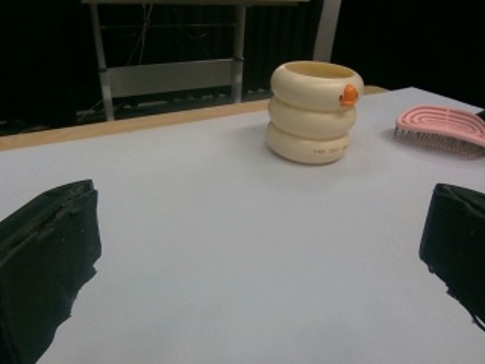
Question: Check whether the width of the cup is under 4cm. Return a boolean.
Answer: false

Question: The pink plastic vented hairbrush or the cup, which one's closer?
Answer: cup

Question: How far is the cup near <317, 87> away from the pink plastic vented hairbrush near <449, 129> (centimeters)?
Answer: 22.2

